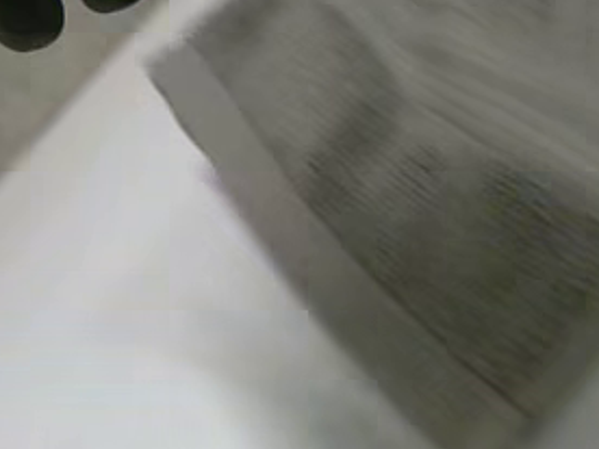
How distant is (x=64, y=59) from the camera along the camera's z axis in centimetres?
66.0

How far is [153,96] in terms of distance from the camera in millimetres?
526

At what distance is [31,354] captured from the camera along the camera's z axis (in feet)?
1.33

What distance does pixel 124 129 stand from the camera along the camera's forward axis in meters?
0.52

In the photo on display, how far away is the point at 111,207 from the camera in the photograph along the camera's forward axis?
447 millimetres

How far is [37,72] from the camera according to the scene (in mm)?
653

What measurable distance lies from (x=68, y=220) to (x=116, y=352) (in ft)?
0.44

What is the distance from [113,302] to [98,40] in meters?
0.34

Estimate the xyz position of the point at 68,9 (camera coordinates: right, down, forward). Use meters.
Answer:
(-0.180, -0.168, 0.653)

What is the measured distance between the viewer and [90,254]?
1.401 ft

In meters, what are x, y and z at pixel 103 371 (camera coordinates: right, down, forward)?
(-0.081, 0.060, 0.359)

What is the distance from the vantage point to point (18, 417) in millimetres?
378

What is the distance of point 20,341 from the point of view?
421mm

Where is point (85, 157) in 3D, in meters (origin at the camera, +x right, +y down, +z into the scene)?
(-0.134, -0.043, 0.536)
